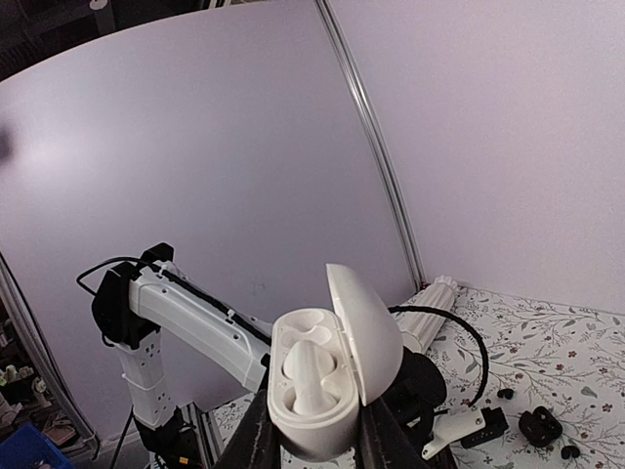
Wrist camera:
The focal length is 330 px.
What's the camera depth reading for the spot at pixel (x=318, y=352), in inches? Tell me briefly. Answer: 3.5 in, roughly.
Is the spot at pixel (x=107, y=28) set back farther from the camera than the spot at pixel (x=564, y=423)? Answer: Yes
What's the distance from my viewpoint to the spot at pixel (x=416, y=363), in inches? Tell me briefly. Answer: 10.9 in or so.
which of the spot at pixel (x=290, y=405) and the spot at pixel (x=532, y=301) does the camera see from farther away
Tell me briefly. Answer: That's the spot at pixel (x=532, y=301).
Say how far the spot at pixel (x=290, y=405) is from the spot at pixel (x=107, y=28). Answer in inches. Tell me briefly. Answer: Close to 116.8 in.
